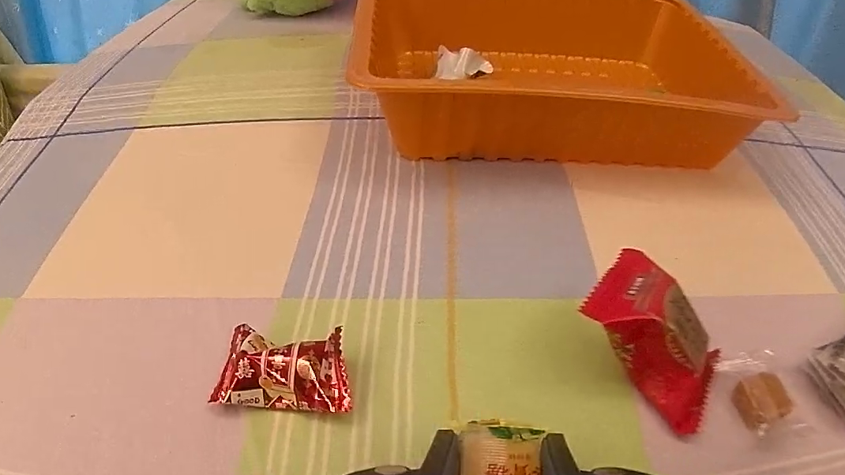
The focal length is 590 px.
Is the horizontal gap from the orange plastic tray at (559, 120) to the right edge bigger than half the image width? no
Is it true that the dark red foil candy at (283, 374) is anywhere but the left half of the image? no
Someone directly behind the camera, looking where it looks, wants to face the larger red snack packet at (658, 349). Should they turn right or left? right
